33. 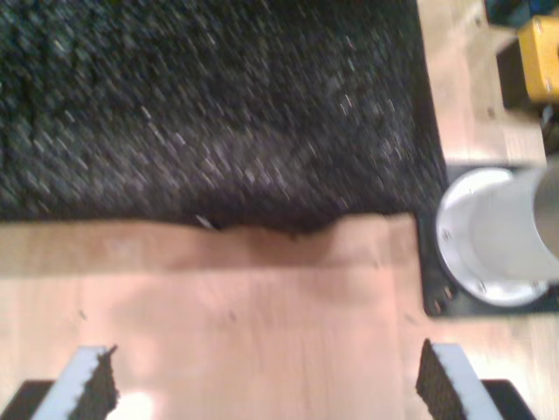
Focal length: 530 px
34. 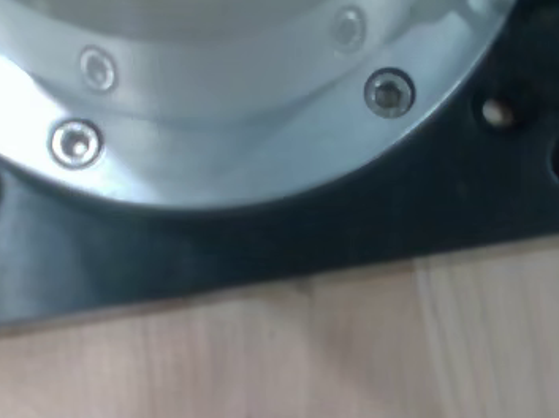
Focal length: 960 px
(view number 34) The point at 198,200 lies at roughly 0.163 m from the camera.
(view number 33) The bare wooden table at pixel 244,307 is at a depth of 0.428 m.
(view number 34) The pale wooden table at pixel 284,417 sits 0.171 m from the camera.
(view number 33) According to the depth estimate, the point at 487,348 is 0.471 m from the camera.
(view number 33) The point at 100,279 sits 0.408 m from the camera.
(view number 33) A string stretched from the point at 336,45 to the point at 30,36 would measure 0.208 m.
